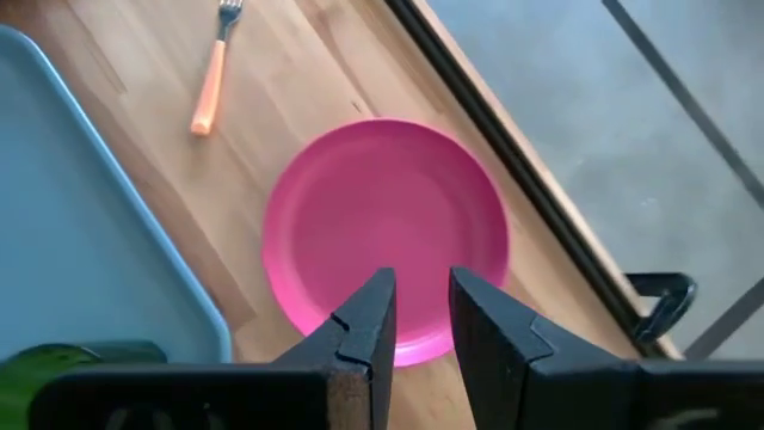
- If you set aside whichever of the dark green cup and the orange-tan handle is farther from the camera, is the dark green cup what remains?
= yes
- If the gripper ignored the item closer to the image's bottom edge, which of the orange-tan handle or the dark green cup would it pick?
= the orange-tan handle
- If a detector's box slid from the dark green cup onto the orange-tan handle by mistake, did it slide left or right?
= right
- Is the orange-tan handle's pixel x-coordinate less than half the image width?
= yes
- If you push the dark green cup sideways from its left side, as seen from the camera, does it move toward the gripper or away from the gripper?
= toward the gripper
